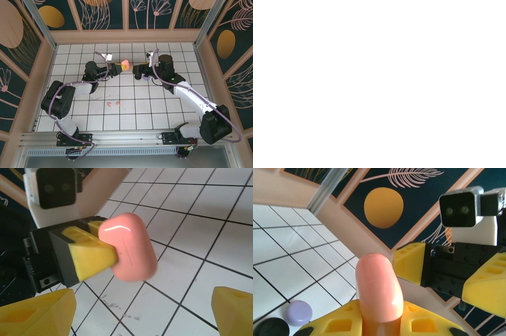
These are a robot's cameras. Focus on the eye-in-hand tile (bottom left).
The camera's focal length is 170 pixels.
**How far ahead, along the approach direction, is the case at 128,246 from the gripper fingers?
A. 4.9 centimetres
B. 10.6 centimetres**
A.

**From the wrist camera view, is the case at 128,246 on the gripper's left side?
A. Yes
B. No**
A.

